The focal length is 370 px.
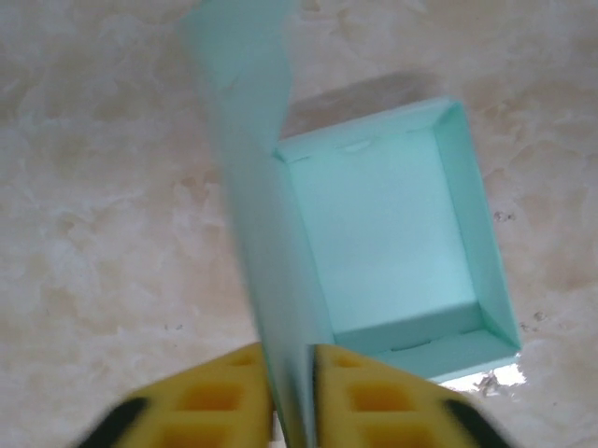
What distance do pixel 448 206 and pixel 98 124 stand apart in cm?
24.6

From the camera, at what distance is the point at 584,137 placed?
233mm

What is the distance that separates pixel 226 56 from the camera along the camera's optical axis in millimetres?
245

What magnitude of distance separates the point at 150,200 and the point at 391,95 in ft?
0.59

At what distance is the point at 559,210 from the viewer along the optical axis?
23.6 centimetres

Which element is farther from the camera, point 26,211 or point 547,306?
point 26,211

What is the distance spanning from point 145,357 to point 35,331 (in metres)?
0.09

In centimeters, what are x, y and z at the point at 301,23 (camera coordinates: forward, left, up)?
(24.4, -0.6, 13.6)

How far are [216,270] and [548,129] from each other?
238mm

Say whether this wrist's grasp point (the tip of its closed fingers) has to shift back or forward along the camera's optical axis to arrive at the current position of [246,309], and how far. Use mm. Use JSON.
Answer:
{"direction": "forward", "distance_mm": 161}

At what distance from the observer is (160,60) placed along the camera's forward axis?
0.828 feet

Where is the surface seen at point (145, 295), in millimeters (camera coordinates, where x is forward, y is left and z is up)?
(260, 105, -49)

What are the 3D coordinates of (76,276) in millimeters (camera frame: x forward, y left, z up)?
(264, 157, -36)

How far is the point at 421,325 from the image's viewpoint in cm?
24.4

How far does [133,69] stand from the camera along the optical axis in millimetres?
254

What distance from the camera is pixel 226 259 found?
254mm

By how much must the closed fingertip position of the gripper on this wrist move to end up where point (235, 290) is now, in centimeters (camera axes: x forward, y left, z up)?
(16.1, 4.0, -1.0)

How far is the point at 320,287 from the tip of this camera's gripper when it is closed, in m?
0.15

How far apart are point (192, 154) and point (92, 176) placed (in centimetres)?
7.4

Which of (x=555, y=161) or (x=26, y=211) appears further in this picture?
(x=26, y=211)

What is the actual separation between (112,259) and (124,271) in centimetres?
1.2

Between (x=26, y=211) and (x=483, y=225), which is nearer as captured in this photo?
(x=483, y=225)

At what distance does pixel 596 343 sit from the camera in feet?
0.77

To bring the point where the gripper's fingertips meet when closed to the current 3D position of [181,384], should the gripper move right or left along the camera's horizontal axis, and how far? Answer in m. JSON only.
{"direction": "left", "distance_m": 0.022}

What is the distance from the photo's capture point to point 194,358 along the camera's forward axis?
0.849 ft
